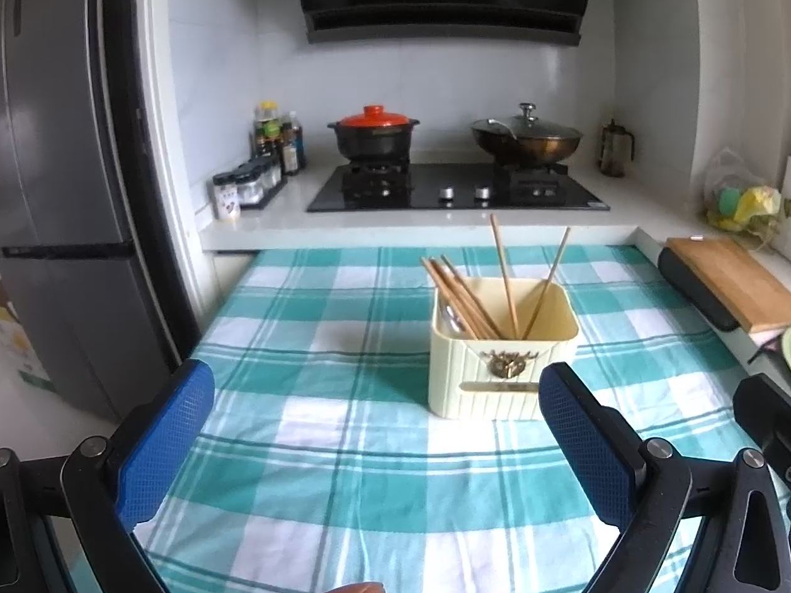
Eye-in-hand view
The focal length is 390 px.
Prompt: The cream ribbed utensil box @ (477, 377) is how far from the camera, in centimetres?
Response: 39.1 centimetres

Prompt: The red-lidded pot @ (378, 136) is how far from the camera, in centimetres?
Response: 96.6 centimetres

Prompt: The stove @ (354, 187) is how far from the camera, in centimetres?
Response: 101.4 centimetres

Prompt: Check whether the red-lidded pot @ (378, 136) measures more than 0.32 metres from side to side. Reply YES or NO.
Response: NO

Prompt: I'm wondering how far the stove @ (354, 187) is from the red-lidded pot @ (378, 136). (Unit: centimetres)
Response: 14.9 centimetres

